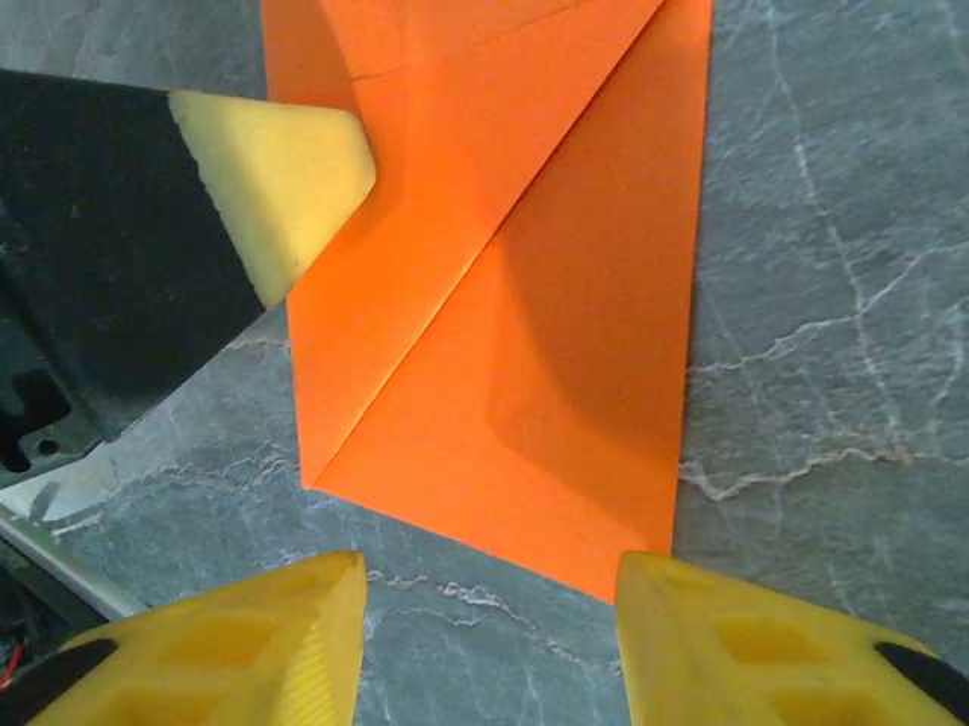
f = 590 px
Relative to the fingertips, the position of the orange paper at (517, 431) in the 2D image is higher.
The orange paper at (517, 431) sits 3 cm from the gripper's fingertips.
